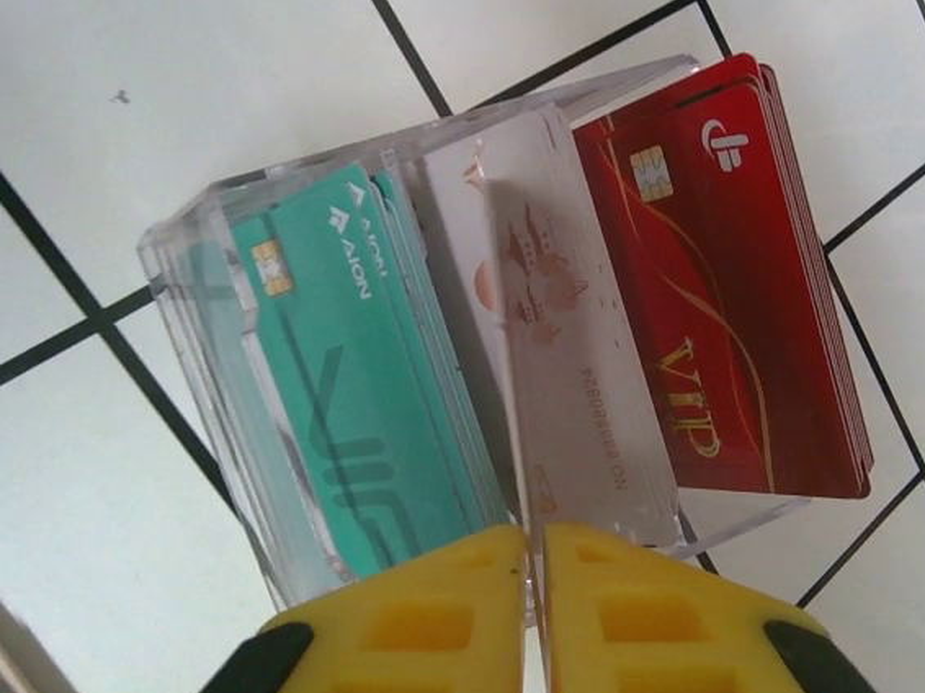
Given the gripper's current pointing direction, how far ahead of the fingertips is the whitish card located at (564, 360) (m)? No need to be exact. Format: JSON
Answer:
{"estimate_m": 0.04}
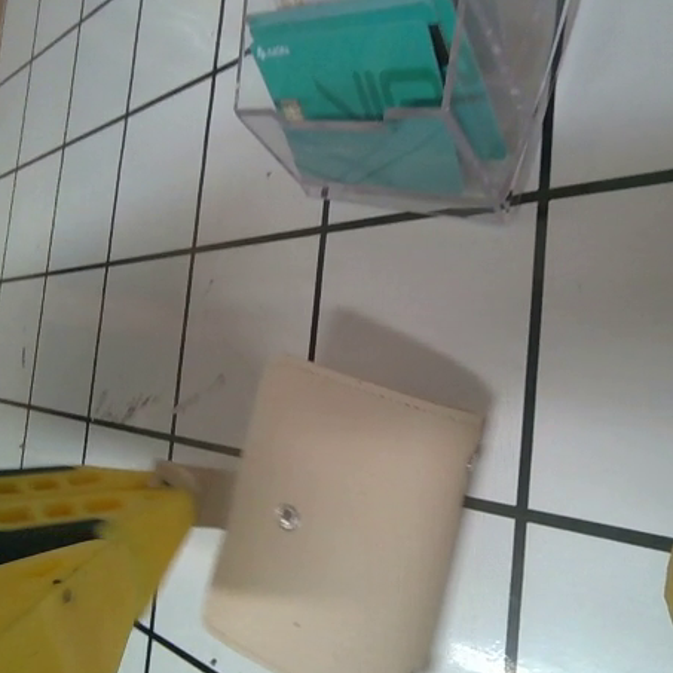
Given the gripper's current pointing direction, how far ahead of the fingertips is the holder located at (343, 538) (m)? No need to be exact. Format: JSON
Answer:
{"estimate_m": 0.08}
